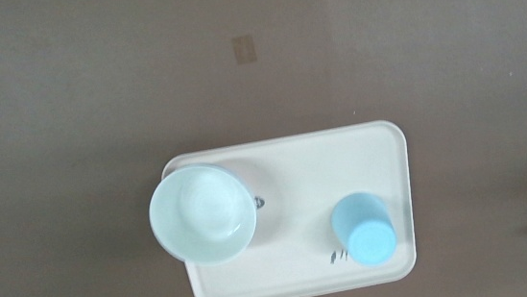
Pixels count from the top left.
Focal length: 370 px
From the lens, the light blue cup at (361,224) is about 16.2 inches away.
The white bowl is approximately 4.6 inches in width.
